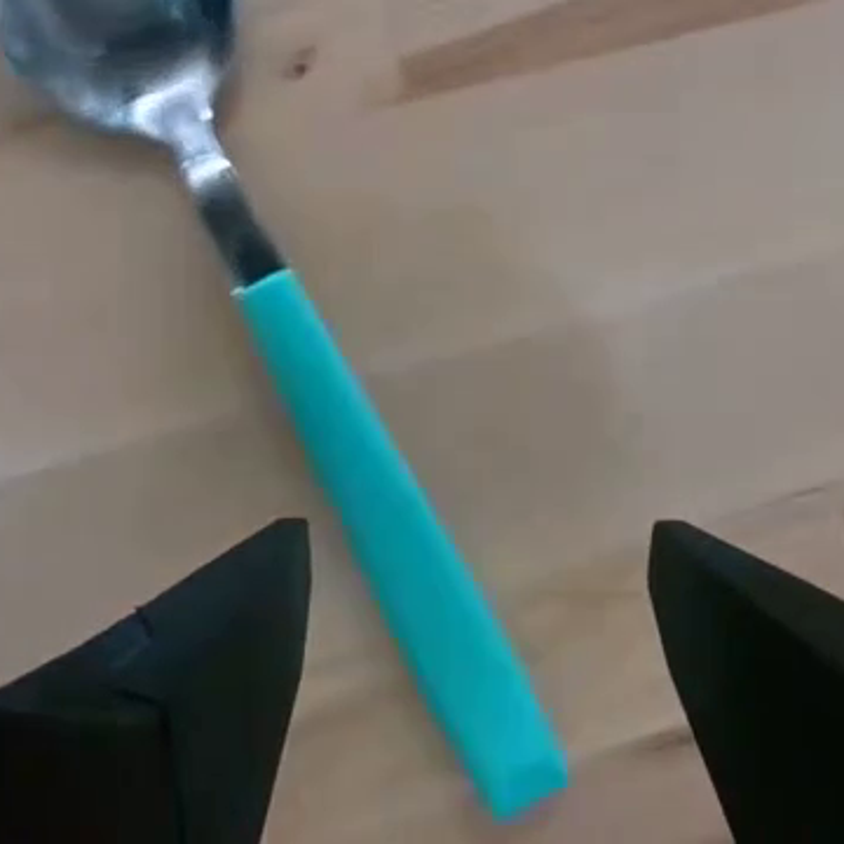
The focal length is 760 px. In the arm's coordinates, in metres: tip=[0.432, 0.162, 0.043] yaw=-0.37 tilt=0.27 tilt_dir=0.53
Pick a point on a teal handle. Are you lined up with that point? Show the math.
Teal handle: pixel (397, 540)
Spot straight below the gripper: (442, 500)
Offset right in the picture ≈ -0.010 m
Offset up in the picture ≈ -0.005 m
Picture right, in the arm's axes = (cos(yaw), sin(yaw)) = (cos(-0.37), sin(-0.37)) = (0.932, -0.362)
Picture up, in the arm's axes = (-sin(yaw), cos(yaw)) = (0.362, 0.932)
Move = offset right × picture right + offset up × picture up = -0.010 × (0.932, -0.362) + (-0.005) × (0.362, 0.932) = (-0.011, -0.001) m
Target = tip + move = (0.432, 0.162) + (-0.011, -0.001) = (0.421, 0.161) m
Length of the move = √((-0.011)² + (-0.001)²) = 0.011 m
Lined up (within 0.02 m)? 0.011 < 0.02, so yes
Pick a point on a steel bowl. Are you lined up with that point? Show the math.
Steel bowl: pixel (113, 48)
Spot straight below the gripper: (442, 500)
Offset right in the picture ≈ -0.055 m
Offset up in the picture ≈ 0.078 m
Picture right, in the arm's axes = (cos(yaw), sin(yaw)) = (cos(-0.37), sin(-0.37)) = (0.932, -0.362)
Picture up, in the arm's axes = (-sin(yaw), cos(yaw)) = (0.362, 0.932)
Move = offset right × picture right + offset up × picture up = -0.055 × (0.932, -0.362) + 0.078 × (0.362, 0.932) = (-0.023, 0.093) m
Target = tip + move = (0.432, 0.162) + (-0.023, 0.093) = (0.409, 0.255) m
Length of the move = √((-0.023)² + 0.093²) = 0.096 m
Lined up (within 0.02 m)? 0.096 ≥ 0.02, so no
